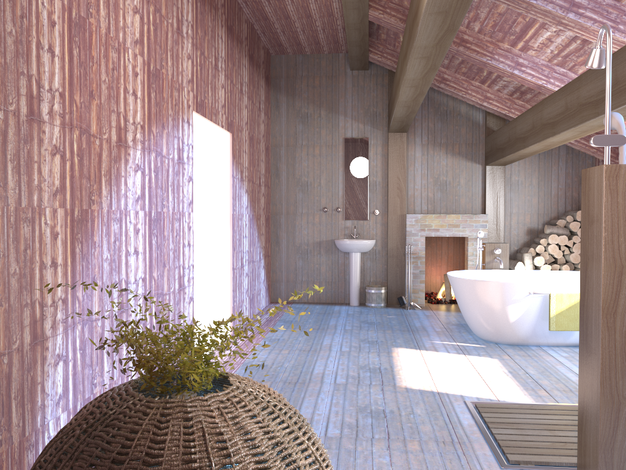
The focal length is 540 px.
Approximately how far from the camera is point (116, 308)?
10.5 feet

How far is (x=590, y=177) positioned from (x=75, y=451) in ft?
7.69

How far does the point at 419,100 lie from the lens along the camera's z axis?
5578 mm

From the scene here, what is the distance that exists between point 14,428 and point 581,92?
4.38m

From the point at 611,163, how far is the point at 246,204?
4.74 metres

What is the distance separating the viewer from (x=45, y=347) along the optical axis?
98.6 inches

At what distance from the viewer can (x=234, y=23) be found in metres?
5.88

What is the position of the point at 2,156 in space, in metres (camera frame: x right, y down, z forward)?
(-1.26, -0.32, 2.20)

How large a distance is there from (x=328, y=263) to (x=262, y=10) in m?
3.55

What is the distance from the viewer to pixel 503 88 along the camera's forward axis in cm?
679

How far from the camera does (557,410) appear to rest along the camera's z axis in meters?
3.50

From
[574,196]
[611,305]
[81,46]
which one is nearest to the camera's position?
[611,305]

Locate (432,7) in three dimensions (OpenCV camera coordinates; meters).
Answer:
(0.69, -1.32, 3.14)

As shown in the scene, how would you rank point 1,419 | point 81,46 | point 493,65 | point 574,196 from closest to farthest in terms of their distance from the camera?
point 1,419 → point 81,46 → point 493,65 → point 574,196

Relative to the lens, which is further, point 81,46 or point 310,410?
point 310,410

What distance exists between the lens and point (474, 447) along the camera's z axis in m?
2.95

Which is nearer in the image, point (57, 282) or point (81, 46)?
point (57, 282)

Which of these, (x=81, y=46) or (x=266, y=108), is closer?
(x=81, y=46)

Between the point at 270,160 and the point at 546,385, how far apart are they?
5092mm

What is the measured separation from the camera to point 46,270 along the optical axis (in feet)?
8.24

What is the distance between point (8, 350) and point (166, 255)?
1767mm

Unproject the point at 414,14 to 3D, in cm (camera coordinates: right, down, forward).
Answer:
(70, -152, 374)

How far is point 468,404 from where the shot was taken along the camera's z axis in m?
3.61
